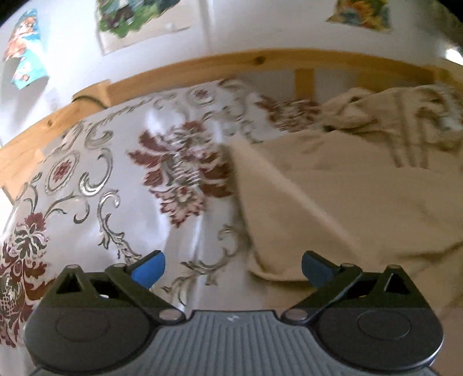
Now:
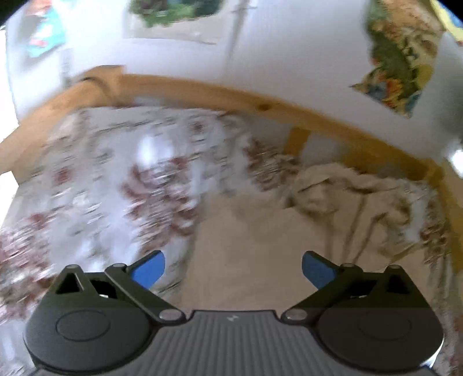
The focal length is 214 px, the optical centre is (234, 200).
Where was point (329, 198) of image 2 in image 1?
[365, 109]
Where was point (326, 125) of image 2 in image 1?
[324, 57]
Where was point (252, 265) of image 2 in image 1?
[323, 199]
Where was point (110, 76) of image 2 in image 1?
[97, 90]
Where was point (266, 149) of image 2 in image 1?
[279, 102]
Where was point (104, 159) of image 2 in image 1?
[105, 139]
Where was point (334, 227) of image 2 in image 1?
[386, 135]
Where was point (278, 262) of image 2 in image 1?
[350, 188]
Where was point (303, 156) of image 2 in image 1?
[318, 96]
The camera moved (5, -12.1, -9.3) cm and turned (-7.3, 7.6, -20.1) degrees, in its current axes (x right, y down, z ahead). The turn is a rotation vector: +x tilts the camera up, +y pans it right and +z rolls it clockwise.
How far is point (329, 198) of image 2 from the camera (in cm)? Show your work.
Match in image 1: (365, 109)
Lens distortion: too large to triangulate
Depth ≈ 43.2 cm
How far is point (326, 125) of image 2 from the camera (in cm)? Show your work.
Match in image 1: (324, 57)
Lens distortion: too large to triangulate
Depth ≈ 49.1 cm
